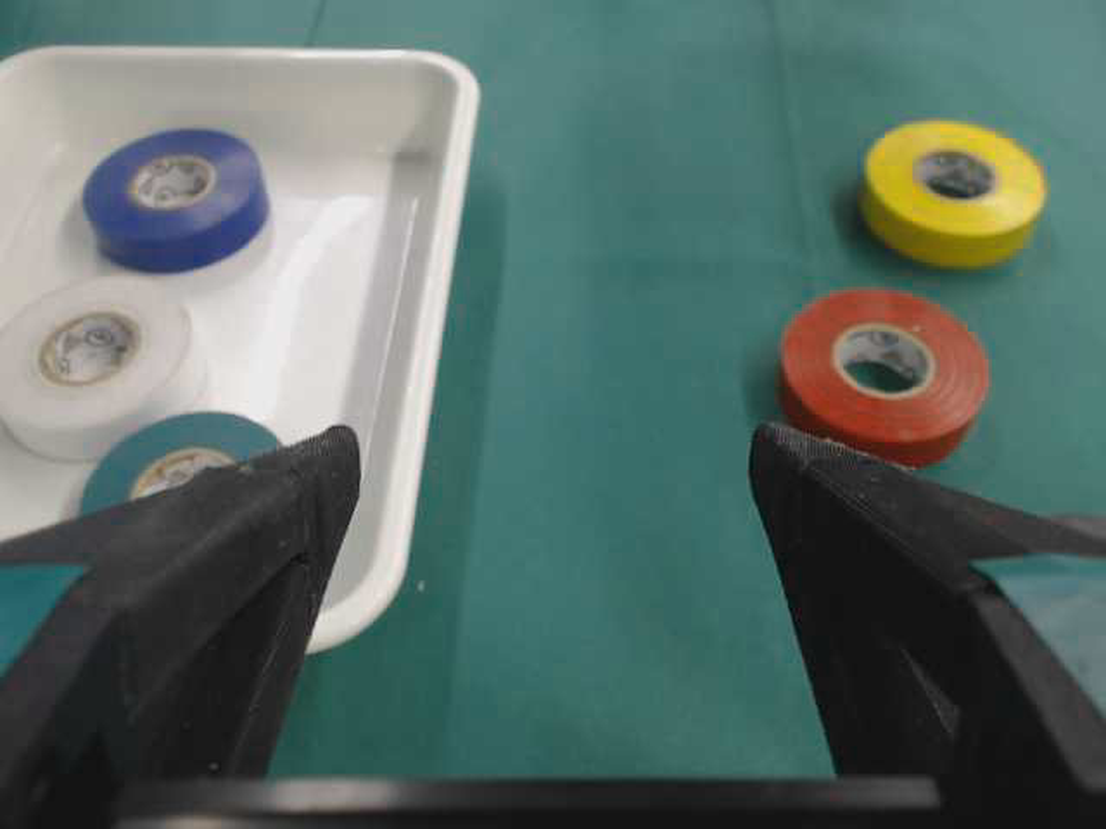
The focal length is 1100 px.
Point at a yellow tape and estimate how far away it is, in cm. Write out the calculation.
Position in the image: (954, 197)
Opposite edges: (864, 180), (1041, 209)
Size in the image = √((1041 - 864)² + (209 - 180)²) = 179 px
Physical size ≈ 7.3 cm
Distance from the camera = focal length × physical size / size in the image = 1100 × 7.3 / 179 = 44.9 cm
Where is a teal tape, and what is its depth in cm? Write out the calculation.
Position in the image: (216, 432)
Opposite edges: (89, 479), (254, 423)
Size in the image = √((254 - 89)² + (479 - 423)²) = 174 px
Physical size ≈ 5.8 cm
Distance from the camera = focal length × physical size / size in the image = 1100 × 5.8 / 174 = 36.7 cm
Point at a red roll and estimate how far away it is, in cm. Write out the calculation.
Position in the image: (911, 423)
Opposite edges: (783, 337), (982, 405)
Size in the image = √((982 - 783)² + (405 - 337)²) = 210 px
Physical size ≈ 7.4 cm
Distance from the camera = focal length × physical size / size in the image = 1100 × 7.4 / 210 = 38.8 cm
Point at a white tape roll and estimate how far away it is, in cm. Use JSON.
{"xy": [101, 361], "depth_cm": 41.6}
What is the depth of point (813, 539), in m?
0.136
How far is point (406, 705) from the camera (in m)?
0.344
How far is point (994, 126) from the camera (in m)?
0.518
